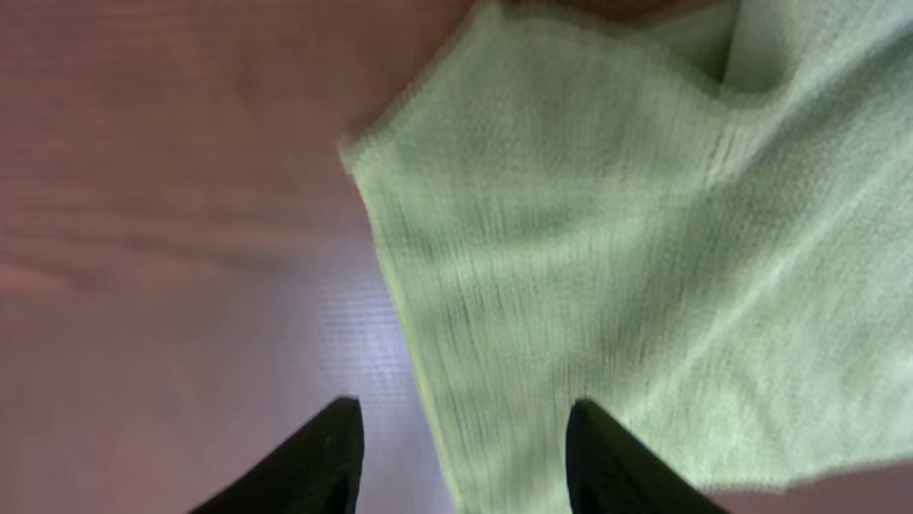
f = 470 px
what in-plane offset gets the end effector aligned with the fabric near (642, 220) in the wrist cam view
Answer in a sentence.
In its own frame, the gripper should go toward the fabric near (642, 220) by 7.2 cm to the right and 0.6 cm up.
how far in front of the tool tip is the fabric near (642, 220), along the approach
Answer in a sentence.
Moving straight along its axis, the tool tip reaches the level of the fabric near (642, 220) after 9.8 cm.
